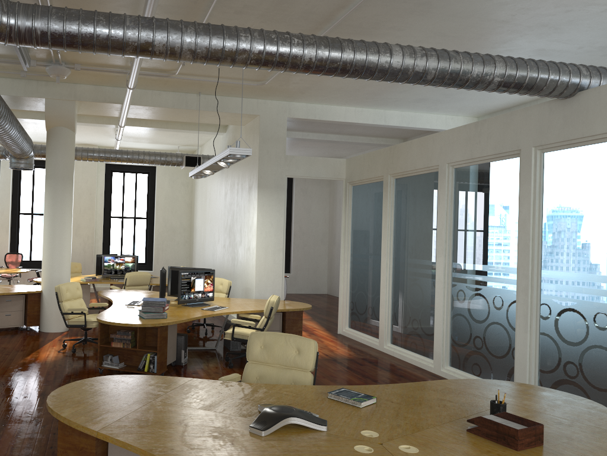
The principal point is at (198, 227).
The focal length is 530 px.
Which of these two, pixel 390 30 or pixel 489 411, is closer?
pixel 489 411

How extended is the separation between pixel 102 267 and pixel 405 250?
6.80m

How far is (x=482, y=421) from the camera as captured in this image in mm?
3016

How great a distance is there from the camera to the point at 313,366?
437 centimetres

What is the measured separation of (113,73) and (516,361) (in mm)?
6956

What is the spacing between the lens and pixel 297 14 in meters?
6.11

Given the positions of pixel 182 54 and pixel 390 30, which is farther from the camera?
pixel 390 30

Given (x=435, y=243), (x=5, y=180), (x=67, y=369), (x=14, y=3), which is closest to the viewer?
(x=14, y=3)

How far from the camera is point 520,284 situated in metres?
5.97

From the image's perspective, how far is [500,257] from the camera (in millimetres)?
6390

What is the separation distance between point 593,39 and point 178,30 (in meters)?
5.56

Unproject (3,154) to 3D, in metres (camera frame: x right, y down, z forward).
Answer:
(-4.57, -1.71, 12.31)

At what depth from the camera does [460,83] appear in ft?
16.8

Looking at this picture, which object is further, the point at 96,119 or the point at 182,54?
the point at 96,119

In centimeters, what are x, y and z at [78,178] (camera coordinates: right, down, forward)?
(-361, -149, 1582)

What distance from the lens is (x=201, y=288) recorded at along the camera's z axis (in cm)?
826

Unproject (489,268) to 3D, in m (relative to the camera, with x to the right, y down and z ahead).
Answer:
(3.63, 0.51, 6.55)

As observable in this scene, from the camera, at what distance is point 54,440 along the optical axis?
463 centimetres

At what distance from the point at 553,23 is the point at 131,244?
776 inches

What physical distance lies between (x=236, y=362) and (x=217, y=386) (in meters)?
3.93

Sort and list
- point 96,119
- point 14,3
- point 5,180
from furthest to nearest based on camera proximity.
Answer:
point 5,180, point 96,119, point 14,3

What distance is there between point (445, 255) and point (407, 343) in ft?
5.57

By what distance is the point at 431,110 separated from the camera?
10.4m
